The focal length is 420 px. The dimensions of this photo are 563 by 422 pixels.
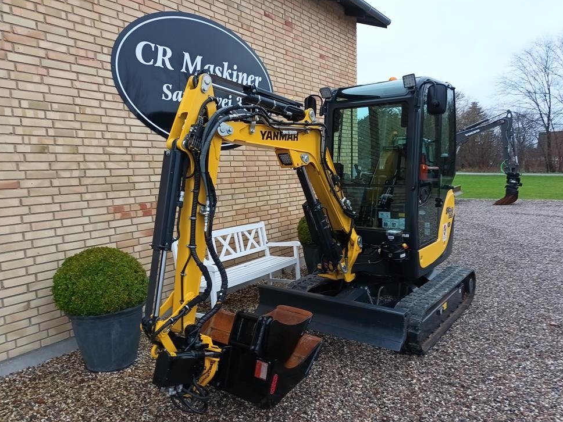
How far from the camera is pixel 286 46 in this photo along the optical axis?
6.23 metres

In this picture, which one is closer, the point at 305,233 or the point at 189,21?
the point at 189,21

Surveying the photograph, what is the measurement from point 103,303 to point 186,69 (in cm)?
281

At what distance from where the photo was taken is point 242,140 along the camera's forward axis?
2.81 metres

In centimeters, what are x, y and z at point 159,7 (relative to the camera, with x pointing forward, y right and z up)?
(450, -132, 219)

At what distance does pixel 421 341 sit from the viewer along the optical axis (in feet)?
11.5

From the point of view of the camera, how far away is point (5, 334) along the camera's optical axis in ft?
11.2

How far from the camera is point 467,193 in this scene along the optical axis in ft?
64.1

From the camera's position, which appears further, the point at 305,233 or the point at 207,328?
the point at 305,233

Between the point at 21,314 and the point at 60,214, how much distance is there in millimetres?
887

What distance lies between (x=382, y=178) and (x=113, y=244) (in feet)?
8.94

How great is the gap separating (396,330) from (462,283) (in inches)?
64.8

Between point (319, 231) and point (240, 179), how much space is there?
2172 mm

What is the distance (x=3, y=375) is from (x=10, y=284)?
2.41 ft

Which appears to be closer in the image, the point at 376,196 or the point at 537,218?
the point at 376,196

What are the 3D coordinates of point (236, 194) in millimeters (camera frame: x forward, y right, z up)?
(5557, -600, 221)

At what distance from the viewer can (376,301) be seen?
4.36 metres

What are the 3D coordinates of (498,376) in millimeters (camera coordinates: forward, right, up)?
(3274, 1711, -1303)

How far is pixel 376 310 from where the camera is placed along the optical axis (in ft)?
11.5

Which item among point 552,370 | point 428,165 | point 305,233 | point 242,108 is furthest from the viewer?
point 305,233

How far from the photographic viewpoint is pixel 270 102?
3.08m

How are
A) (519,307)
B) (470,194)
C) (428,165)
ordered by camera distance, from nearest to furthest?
(428,165), (519,307), (470,194)

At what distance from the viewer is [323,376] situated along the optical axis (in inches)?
132
